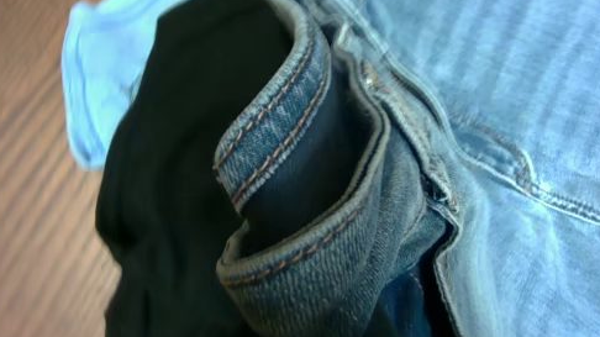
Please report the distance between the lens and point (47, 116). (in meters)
0.254 meters

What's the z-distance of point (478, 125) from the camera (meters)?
0.255 meters

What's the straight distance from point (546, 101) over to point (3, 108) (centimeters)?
34.8 centimeters

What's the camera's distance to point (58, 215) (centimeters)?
24.9 centimeters

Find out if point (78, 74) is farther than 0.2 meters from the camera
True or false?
true

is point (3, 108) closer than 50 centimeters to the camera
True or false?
true

